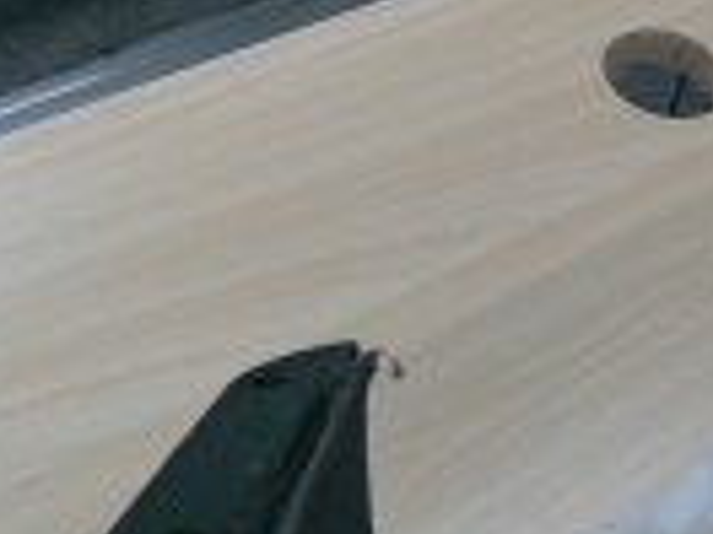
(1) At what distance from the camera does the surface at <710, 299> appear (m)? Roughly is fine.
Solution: 0.37 metres
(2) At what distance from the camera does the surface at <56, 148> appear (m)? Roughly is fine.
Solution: 0.40 metres
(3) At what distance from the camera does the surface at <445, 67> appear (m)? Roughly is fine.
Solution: 0.43 metres
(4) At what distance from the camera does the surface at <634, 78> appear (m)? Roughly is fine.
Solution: 0.46 metres
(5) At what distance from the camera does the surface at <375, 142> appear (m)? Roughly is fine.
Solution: 0.41 metres
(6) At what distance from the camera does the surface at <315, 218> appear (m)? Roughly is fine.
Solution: 0.38 metres
